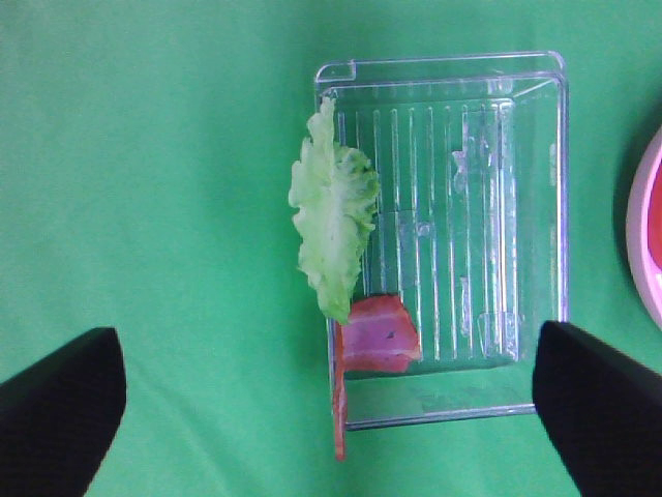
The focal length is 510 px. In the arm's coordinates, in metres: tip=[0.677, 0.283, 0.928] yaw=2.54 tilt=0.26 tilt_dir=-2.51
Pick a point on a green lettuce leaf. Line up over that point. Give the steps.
Green lettuce leaf: at (343, 196)
Going straight down, the gripper lands at: (303, 268)
Error right in the image ≈ 0.029 m
Error up in the image ≈ 0.027 m
Image right, in the arm's axes = (cos(yaw), sin(yaw)) = (cos(2.54), sin(2.54)) = (-0.824, 0.566)
Image up, in the arm's axes = (-sin(yaw), cos(yaw)) = (-0.566, -0.824)
Move = error right × image right + error up × image up = 0.029 × (-0.824, 0.566) + 0.027 × (-0.566, -0.824) = (-0.039, -0.006) m
Goal = tip + move = (0.677, 0.283) + (-0.039, -0.006) = (0.638, 0.277) m
Distance to move = √((-0.039)² + (-0.006)²) = 0.039 m
Lined up before the move (within 0.02 m)? 0.039 ≥ 0.02, so no
